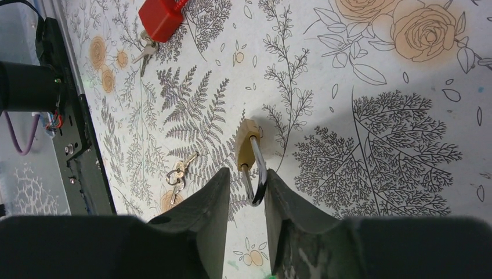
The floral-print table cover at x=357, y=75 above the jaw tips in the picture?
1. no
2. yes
2.

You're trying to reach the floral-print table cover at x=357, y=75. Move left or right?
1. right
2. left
1.

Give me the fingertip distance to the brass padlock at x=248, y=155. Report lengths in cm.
1.6 centimetres

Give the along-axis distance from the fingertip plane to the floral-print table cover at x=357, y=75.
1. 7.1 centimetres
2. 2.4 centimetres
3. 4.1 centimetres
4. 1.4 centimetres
3.

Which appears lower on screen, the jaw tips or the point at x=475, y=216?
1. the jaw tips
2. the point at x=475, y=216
2.

